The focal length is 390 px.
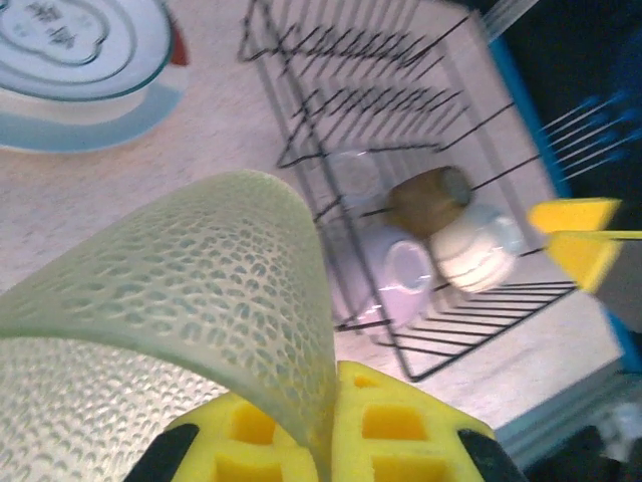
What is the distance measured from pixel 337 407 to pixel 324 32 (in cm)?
58.6

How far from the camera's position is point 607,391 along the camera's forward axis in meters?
0.599

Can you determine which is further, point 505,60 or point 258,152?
point 505,60

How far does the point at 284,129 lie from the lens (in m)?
0.468

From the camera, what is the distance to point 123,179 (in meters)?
0.361

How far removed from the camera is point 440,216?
0.424 m

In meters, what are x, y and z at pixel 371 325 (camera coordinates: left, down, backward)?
(-0.044, 0.074, -0.338)

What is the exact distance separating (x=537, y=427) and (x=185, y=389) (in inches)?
21.11

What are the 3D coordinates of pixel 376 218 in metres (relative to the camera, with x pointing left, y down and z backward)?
(-0.066, -0.026, -0.466)

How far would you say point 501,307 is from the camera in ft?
1.756

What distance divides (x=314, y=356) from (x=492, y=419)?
1.598 feet

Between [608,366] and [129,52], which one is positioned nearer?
[129,52]

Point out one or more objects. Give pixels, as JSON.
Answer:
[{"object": "green glass", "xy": [182, 291]}]

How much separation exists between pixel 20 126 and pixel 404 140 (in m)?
0.445

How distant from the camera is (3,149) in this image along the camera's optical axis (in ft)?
1.058

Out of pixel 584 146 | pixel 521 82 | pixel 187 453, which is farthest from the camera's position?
pixel 521 82

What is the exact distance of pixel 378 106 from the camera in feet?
1.840

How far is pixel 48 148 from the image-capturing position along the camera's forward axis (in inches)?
12.48
